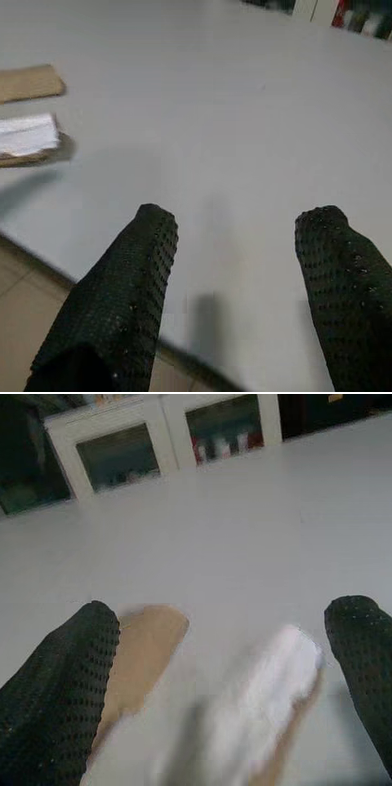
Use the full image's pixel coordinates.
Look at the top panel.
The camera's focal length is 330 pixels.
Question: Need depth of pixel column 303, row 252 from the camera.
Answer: ~0.098 metres.

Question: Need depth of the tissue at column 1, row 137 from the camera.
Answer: ~0.210 metres.

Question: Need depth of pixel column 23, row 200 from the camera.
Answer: ~0.183 metres.

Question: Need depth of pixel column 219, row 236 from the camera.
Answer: ~0.176 metres.

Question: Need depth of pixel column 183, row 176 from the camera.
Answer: ~0.211 metres.

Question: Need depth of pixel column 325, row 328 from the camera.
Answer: ~0.078 metres.

